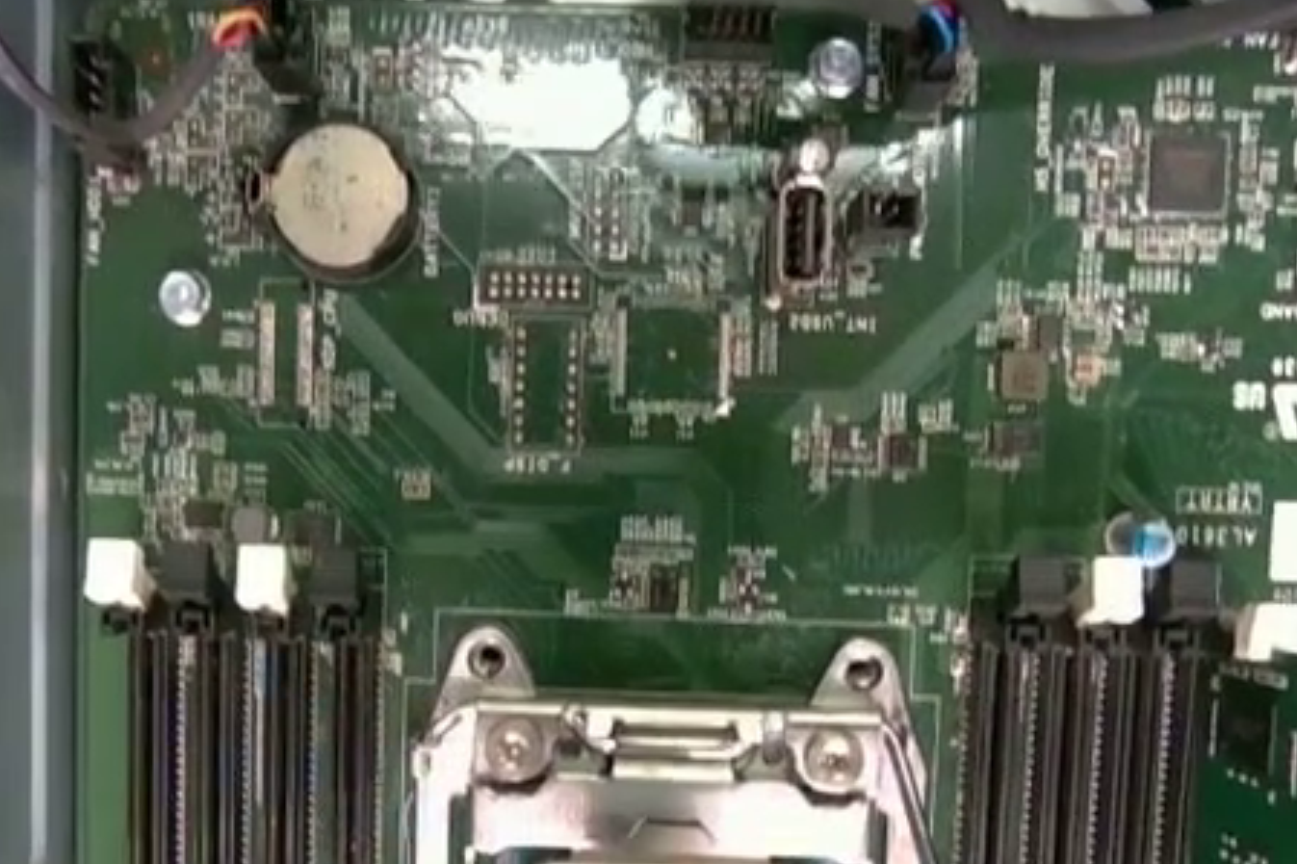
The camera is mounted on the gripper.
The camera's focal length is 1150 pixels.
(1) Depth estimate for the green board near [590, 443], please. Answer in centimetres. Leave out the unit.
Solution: 16.8
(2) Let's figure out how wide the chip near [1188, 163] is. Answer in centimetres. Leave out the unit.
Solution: 1.2
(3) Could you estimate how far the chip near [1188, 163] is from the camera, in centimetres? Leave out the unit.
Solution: 16.3
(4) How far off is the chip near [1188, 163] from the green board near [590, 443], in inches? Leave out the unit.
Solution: 3.8
